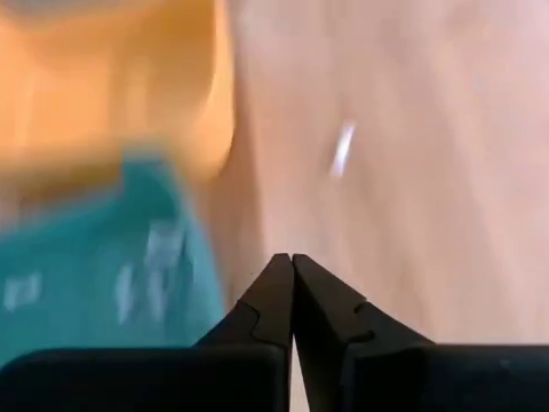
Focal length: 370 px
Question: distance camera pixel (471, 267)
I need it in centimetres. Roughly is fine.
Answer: 21cm.

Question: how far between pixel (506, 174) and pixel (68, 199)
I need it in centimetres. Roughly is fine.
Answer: 29cm.

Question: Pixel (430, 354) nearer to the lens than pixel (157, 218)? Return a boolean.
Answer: True

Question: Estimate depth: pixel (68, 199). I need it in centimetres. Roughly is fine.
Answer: 26cm.

